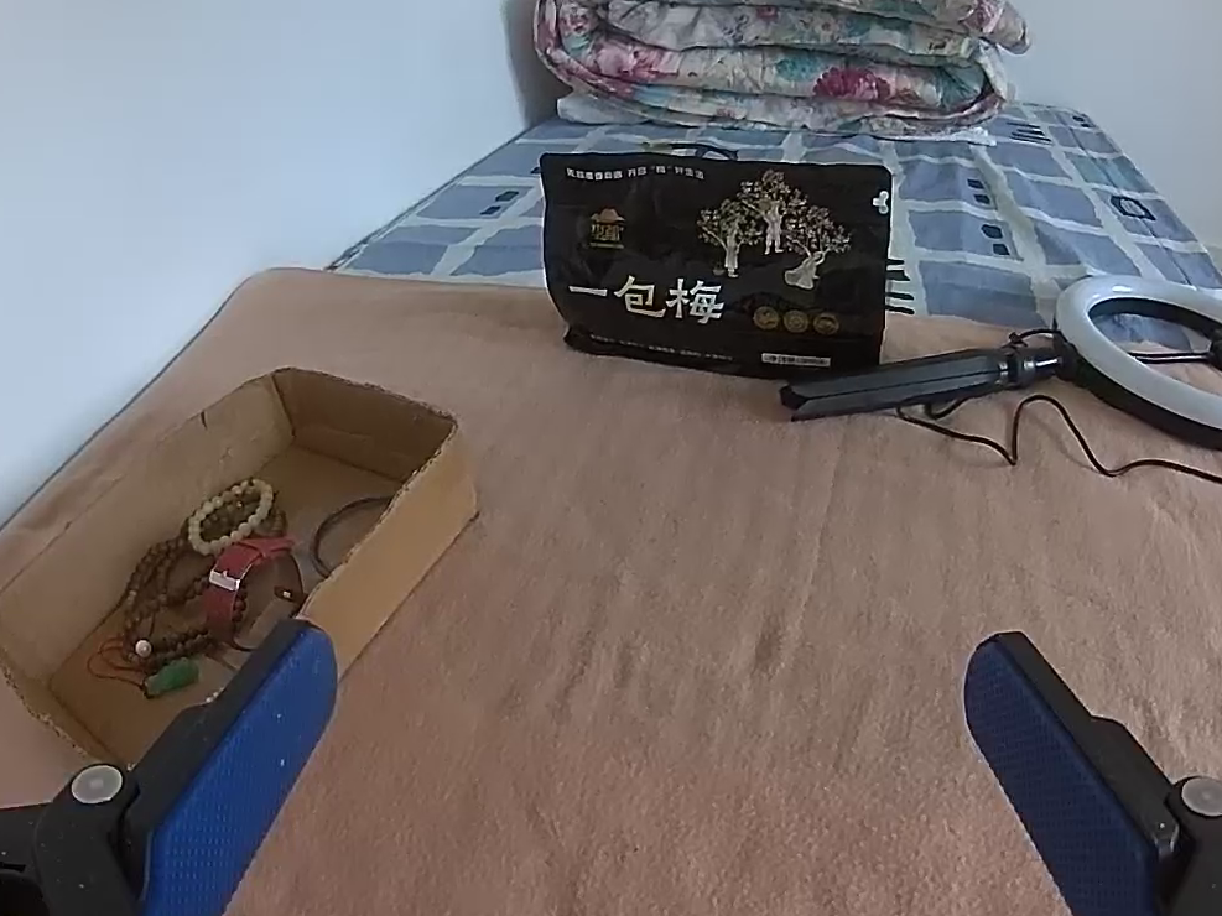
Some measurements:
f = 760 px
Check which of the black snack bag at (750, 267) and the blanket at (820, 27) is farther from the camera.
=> blanket
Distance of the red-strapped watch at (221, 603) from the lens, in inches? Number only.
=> 12
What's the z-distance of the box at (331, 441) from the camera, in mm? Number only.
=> 462
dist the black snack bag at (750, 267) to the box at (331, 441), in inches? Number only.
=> 12
